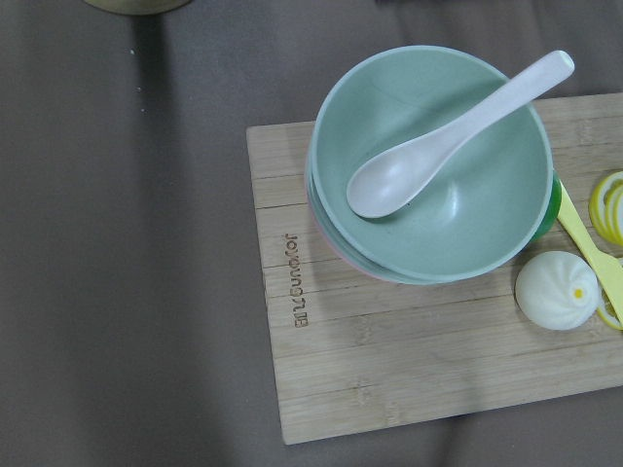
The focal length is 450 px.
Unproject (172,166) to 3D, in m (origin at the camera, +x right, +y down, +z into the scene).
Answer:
(-0.108, -0.050, 0.346)

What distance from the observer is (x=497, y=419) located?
0.354 metres

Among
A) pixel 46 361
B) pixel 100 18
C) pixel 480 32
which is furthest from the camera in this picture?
pixel 480 32

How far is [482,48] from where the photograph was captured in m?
0.382

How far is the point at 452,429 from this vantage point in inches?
13.77

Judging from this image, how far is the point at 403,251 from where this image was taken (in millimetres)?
276

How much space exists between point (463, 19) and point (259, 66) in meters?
0.180

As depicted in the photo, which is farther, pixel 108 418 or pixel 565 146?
pixel 565 146

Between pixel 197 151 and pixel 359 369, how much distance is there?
20.8 cm

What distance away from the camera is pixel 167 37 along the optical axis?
355 millimetres

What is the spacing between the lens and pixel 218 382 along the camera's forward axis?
33.5 centimetres

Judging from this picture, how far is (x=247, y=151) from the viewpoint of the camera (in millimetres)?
353

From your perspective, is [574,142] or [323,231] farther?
[574,142]

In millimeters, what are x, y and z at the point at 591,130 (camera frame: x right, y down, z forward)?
(233, -85, 375)

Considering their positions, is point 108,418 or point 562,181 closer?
point 108,418

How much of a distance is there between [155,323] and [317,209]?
16.5 centimetres

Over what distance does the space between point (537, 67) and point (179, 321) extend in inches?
11.34

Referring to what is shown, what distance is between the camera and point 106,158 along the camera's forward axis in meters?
0.342

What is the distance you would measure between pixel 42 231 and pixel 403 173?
0.868 feet

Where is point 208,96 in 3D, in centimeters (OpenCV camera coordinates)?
(-8.2, -10.7, 35.4)

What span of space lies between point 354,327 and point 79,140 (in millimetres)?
253

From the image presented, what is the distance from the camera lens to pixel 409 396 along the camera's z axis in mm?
343

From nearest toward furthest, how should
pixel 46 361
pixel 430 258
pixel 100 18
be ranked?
1. pixel 430 258
2. pixel 46 361
3. pixel 100 18
